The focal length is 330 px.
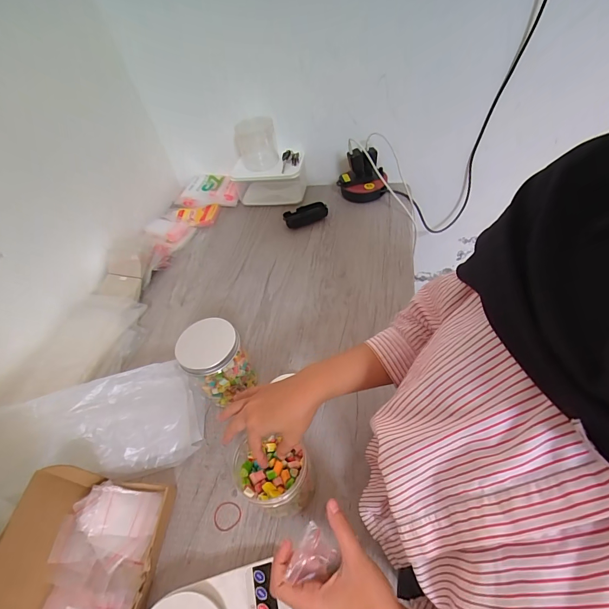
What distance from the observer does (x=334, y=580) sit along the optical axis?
28.1 cm

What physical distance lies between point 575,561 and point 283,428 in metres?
0.252

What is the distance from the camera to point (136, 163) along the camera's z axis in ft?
3.492

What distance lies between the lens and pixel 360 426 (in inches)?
19.31

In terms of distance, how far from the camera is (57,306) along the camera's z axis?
0.676 metres

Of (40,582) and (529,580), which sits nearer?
(529,580)

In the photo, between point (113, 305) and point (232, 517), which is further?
point (113, 305)

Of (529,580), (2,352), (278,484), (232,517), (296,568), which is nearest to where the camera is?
(529,580)

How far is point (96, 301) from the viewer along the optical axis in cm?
69.1

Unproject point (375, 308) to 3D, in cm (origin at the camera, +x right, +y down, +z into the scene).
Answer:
(13.6, 0.7, 63.4)

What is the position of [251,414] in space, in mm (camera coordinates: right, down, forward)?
(-61, 125, 374)

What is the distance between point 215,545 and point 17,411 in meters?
0.363

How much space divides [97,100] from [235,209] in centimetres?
52.3

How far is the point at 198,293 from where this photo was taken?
741 millimetres

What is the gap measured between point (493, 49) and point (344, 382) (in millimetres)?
809

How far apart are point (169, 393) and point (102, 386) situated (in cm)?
9.8

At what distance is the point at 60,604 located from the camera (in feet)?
1.284

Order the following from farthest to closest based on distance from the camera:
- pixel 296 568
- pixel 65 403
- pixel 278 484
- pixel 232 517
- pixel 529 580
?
1. pixel 65 403
2. pixel 232 517
3. pixel 278 484
4. pixel 296 568
5. pixel 529 580

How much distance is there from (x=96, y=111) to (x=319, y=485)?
1164 mm

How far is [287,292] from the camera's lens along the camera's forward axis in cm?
68.7

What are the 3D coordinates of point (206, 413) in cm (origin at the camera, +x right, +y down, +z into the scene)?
(-16.0, 17.8, 53.8)

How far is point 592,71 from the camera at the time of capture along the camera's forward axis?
65.2cm

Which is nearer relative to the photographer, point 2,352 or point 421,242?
point 2,352
